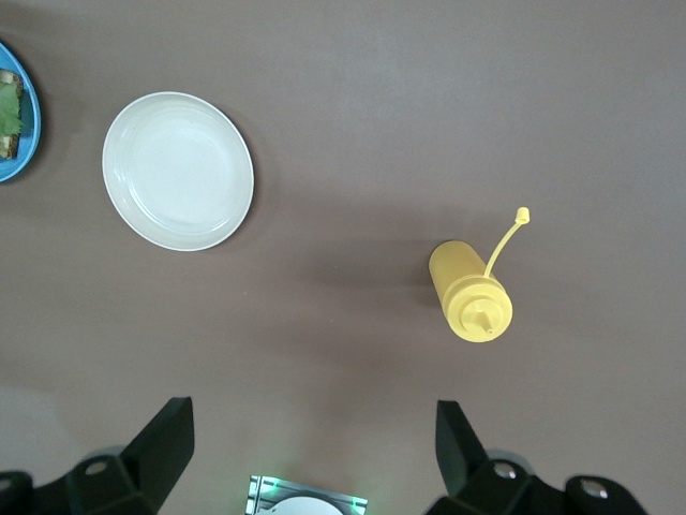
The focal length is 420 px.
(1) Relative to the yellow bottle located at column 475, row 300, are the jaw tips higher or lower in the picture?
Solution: lower
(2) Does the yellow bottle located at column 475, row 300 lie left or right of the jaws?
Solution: right
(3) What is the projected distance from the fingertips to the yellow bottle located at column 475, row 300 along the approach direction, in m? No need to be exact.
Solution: 0.22m
